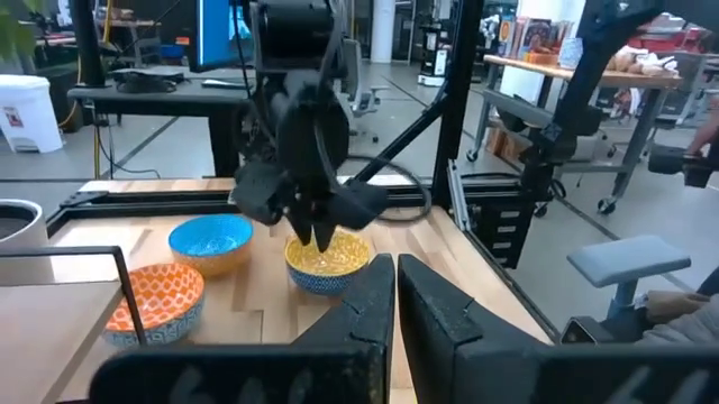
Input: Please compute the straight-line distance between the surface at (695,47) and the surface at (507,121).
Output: Roughly 194.8 cm in a straight line.
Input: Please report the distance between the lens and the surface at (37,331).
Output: 25.6 cm from the camera.
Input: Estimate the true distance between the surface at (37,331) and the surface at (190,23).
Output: Just about 85.2 cm.
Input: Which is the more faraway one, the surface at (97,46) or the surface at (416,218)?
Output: The surface at (97,46) is further away.
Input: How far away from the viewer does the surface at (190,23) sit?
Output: Close to 88.7 cm.
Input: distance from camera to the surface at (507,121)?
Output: The depth is 358.2 cm.
